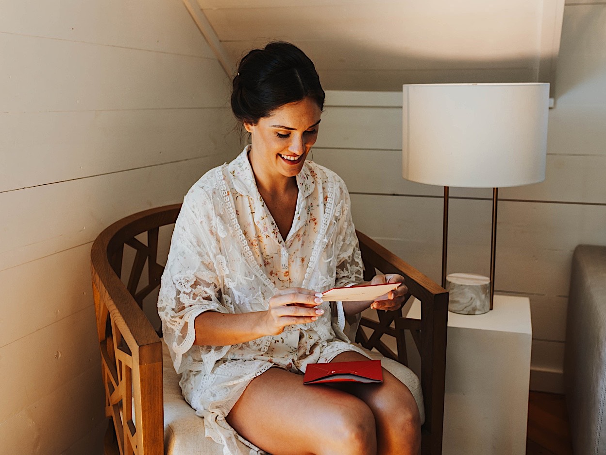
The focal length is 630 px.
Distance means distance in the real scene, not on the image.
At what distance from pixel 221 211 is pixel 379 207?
1.07 meters

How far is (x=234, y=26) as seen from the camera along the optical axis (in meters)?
2.07

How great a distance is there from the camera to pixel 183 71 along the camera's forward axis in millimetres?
2008

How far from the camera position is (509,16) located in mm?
1841

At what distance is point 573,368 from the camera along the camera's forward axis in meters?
1.97

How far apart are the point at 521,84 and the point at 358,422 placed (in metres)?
0.98

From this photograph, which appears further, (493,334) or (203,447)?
(493,334)

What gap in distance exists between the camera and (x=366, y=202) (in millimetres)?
2420

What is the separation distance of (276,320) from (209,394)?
0.25 meters

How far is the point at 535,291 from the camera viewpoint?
2.30 metres

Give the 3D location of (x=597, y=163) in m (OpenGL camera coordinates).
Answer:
(1.00, 0.22, -2.13)

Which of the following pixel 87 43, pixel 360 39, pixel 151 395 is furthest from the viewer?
pixel 360 39

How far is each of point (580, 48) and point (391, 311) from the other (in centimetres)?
113

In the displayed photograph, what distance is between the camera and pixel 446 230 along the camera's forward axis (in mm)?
1921

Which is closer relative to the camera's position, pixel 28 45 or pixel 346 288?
pixel 346 288

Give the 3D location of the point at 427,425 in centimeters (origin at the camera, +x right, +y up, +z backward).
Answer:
(30, -48, -151)

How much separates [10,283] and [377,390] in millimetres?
822

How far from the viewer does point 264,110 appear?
1403mm

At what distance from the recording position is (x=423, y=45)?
2029 mm

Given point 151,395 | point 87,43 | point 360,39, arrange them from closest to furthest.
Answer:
point 151,395 → point 87,43 → point 360,39

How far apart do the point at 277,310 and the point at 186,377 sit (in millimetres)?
368

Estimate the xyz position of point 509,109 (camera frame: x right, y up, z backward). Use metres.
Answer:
(0.54, 0.31, -1.64)

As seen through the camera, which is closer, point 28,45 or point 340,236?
point 28,45
